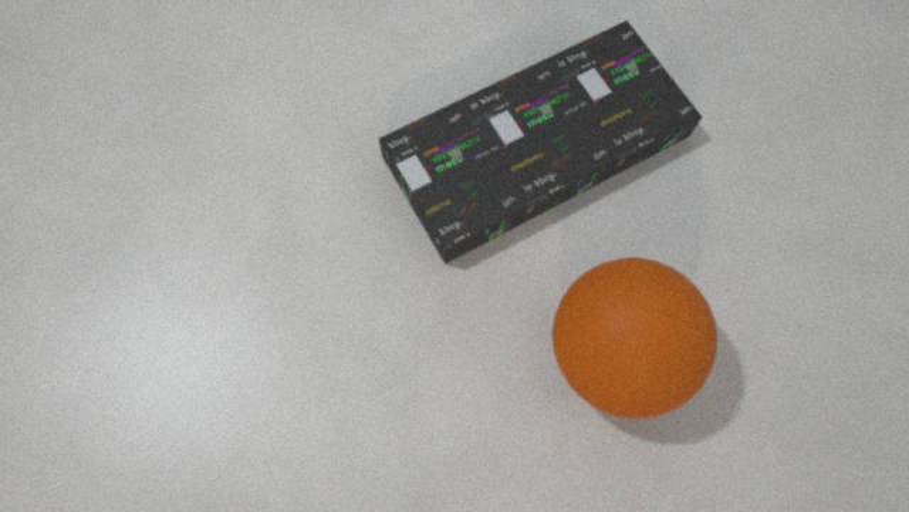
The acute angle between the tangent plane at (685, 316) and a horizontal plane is 22°.
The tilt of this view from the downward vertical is 20°.
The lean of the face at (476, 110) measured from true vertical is 90°.
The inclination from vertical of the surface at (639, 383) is 43°.
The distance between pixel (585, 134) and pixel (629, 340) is 12.1 cm.
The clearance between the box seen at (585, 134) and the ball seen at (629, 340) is 4.4 cm.
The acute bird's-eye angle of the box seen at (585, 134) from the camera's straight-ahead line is 59°.
